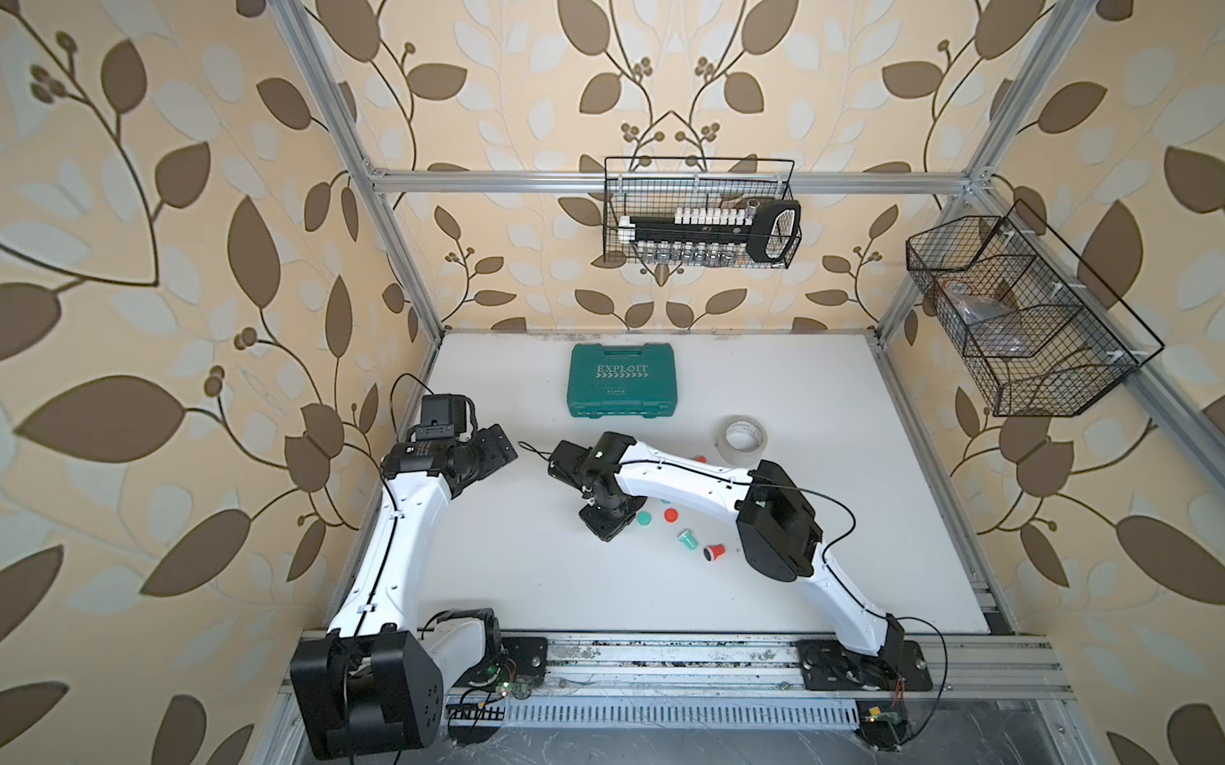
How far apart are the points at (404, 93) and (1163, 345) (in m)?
1.187
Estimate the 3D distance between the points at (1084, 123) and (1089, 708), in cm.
89.4
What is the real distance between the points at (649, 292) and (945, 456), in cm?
77.0
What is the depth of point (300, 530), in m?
0.786
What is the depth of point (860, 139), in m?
0.880
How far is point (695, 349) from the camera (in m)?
1.190
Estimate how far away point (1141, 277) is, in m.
0.639
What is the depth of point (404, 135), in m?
0.886
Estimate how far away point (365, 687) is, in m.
0.424
